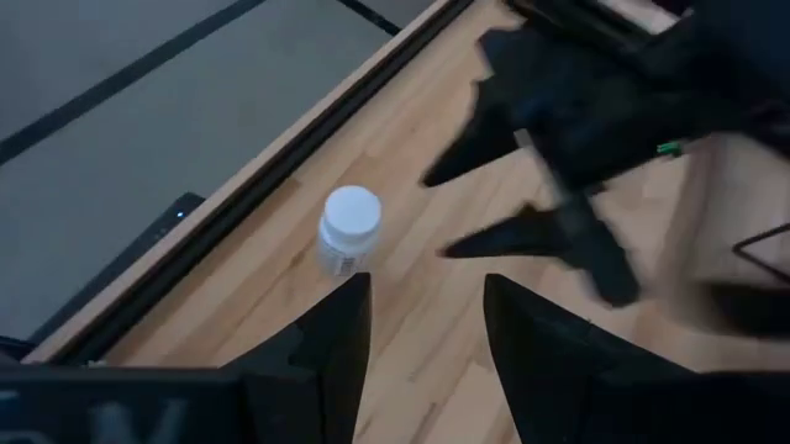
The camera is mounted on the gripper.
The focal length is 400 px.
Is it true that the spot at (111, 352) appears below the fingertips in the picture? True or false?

True.

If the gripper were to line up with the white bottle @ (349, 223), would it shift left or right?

Going by the photo, left.

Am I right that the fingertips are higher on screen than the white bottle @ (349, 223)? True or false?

False.

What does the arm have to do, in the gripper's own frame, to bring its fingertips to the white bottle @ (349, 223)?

The gripper should go 47 millimeters left, 47 millimeters down and 189 millimeters forward.

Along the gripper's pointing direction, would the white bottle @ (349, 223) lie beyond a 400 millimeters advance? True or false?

false

